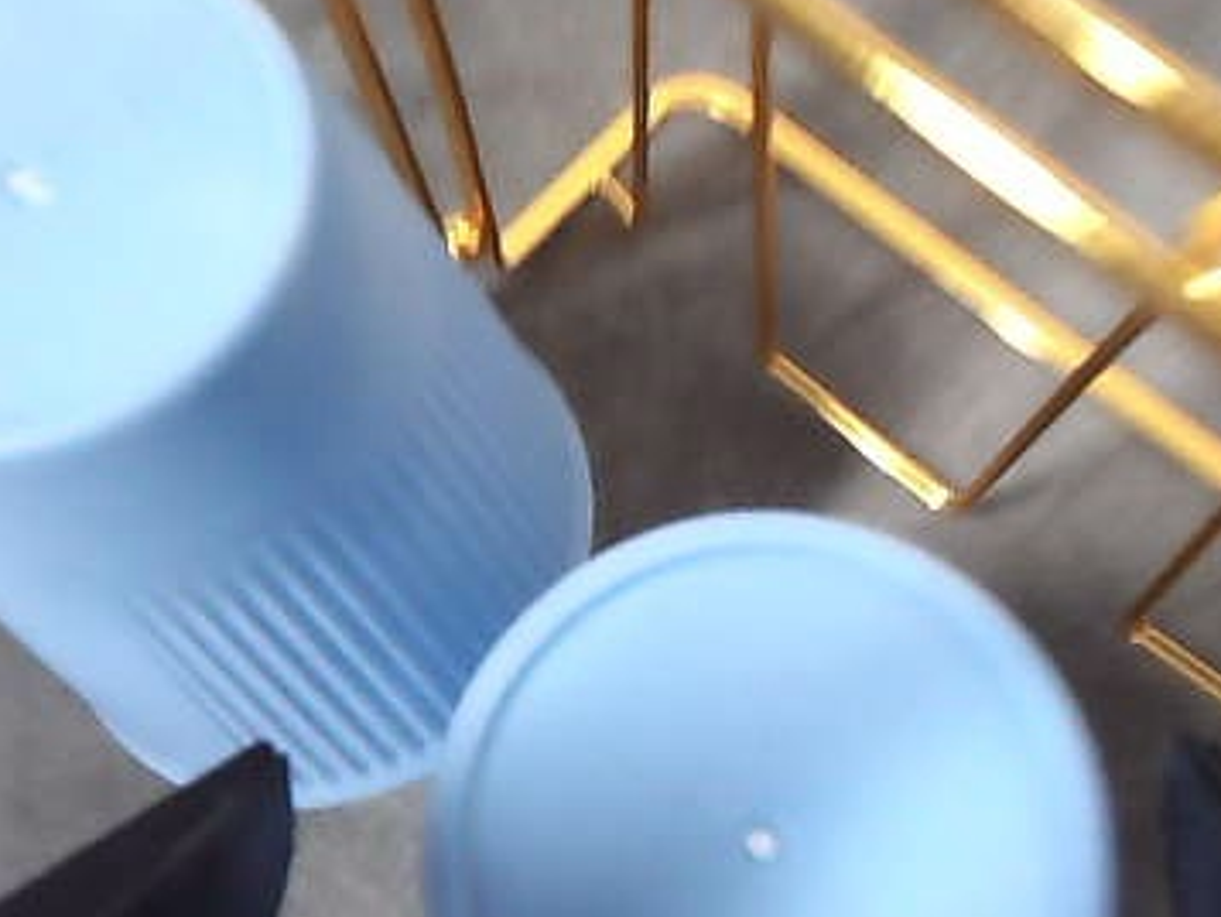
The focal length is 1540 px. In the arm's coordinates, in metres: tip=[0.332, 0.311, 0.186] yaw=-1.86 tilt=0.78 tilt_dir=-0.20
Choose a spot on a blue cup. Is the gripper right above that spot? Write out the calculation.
Blue cup: at (117, 313)
Where the gripper would land: (740, 799)
Offset right in the picture ~ -0.055 m
Offset up in the picture ~ 0.041 m
Picture right, in the arm's axes = (cos(yaw), sin(yaw)) = (cos(-1.86), sin(-1.86)) = (-0.285, -0.958)
Picture up, in the arm's axes = (-sin(yaw), cos(yaw)) = (0.958, -0.285)
Move = offset right * picture right + offset up * picture up = -0.055 * (-0.285, -0.958) + 0.041 * (0.958, -0.285) = (0.055, 0.041) m
Goal = tip + move = (0.332, 0.311) + (0.055, 0.041) = (0.387, 0.352) m
Distance to move = sqrt(0.055**2 + 0.041**2) = 0.069 m
Lined up (within 0.02 m)? 0.069 >= 0.02, so no
